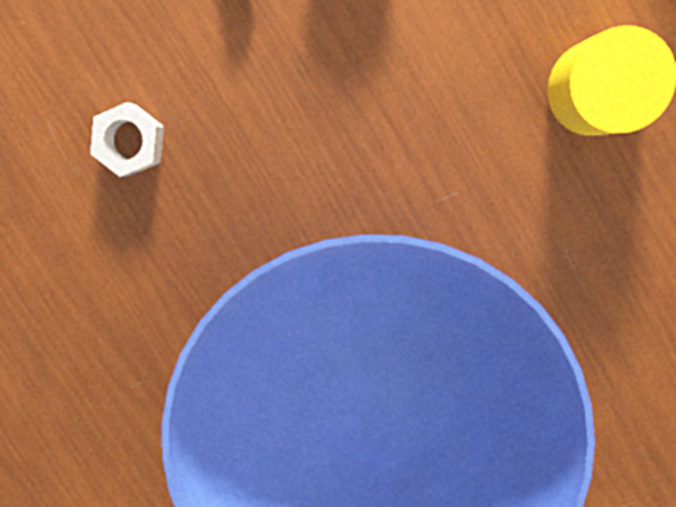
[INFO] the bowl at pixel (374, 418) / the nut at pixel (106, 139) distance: 8.2 in
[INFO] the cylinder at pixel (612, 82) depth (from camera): 14.0 in
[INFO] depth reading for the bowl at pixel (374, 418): 16.4 in
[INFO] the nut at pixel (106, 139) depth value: 15.5 in
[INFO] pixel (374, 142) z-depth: 15.8 in
